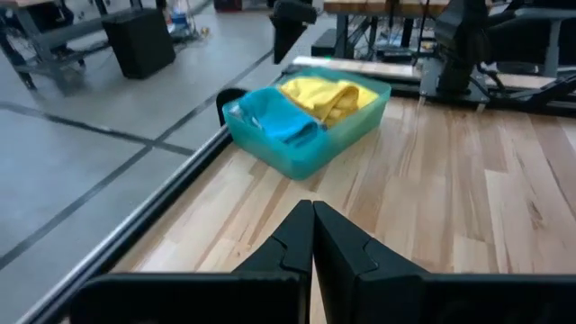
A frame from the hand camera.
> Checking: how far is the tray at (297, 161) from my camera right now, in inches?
16.1 in
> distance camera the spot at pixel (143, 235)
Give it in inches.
14.8 in
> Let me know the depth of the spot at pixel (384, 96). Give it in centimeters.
50.5 cm
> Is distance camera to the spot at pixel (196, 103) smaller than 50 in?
No
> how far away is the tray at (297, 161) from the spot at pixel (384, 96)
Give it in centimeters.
21.5 cm
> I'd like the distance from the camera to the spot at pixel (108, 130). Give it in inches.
94.9 in
